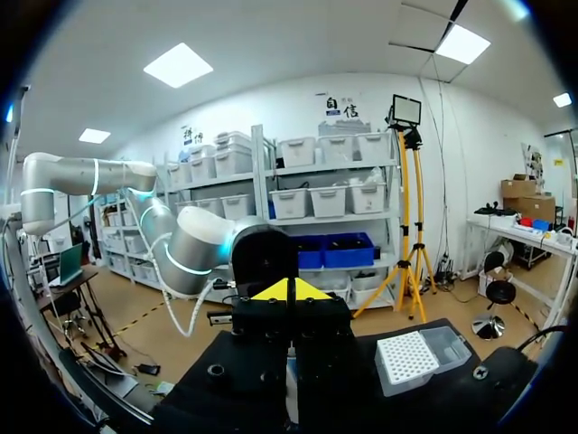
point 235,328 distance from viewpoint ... 0.07m.
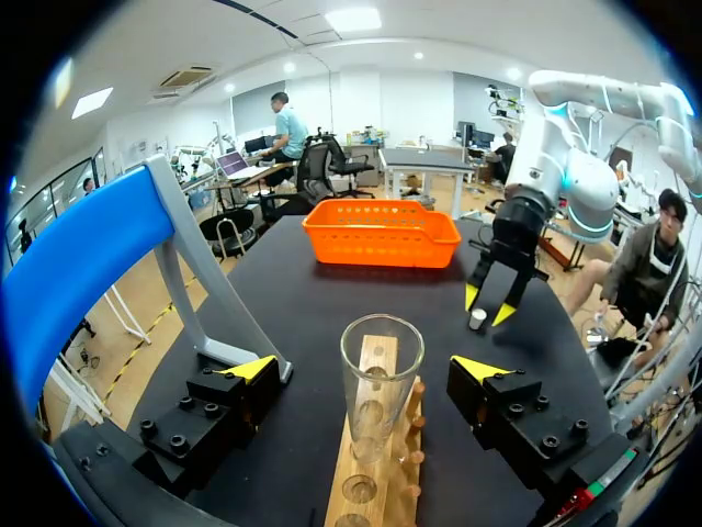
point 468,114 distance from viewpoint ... 3.82m.
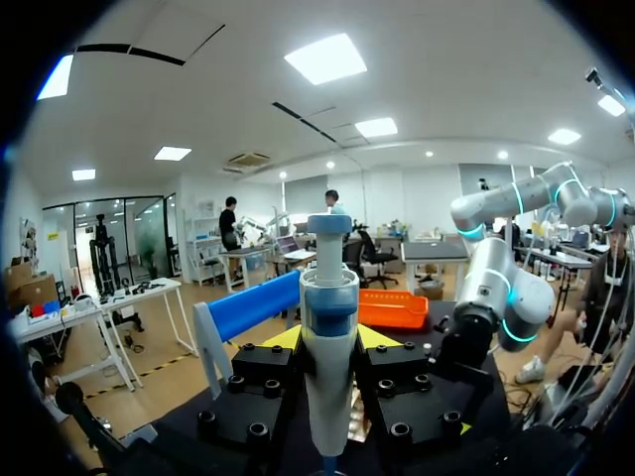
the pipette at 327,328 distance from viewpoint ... 0.08m.
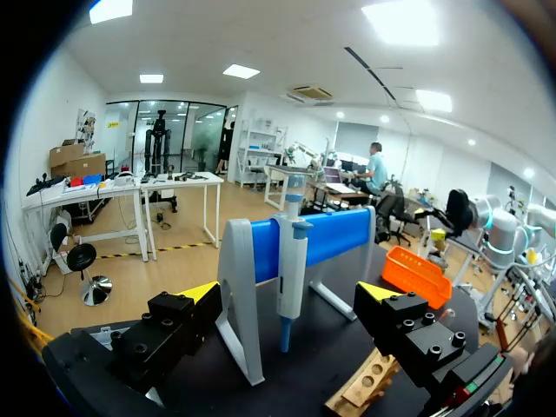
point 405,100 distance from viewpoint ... 2.41m.
